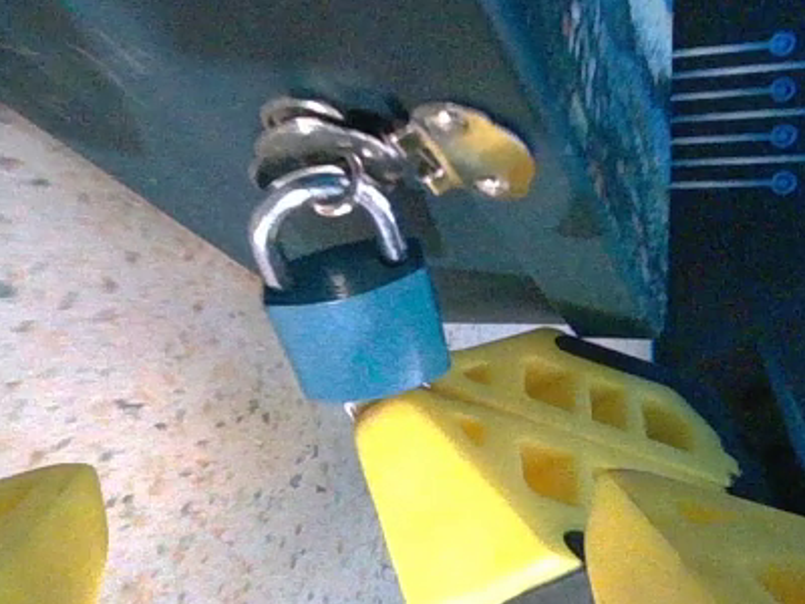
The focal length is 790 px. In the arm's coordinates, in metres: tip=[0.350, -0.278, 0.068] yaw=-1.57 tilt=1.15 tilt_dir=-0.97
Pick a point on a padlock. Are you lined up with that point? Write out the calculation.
Padlock: at (355, 313)
Spot straight below the gripper: (27, 452)
Error right in the picture ≈ 0.017 m
Error up in the picture ≈ 0.022 m
Picture right, in the arm's axes = (cos(yaw), sin(yaw)) = (cos(-1.57), sin(-1.57)) = (0.001, -1.000)
Picture up, in the arm's axes = (-sin(yaw), cos(yaw)) = (1.000, 0.001)
Move = error right × picture right + error up × picture up = 0.017 × (0.001, -1.000) + 0.022 × (1.000, 0.001) = (0.022, -0.017) m
Goal = tip + move = (0.350, -0.278) + (0.022, -0.017) = (0.372, -0.295) m
Length of the move = √(0.022² + (-0.017)²) = 0.028 m
Lined up (within 0.02 m)? 0.028 ≥ 0.02, so no
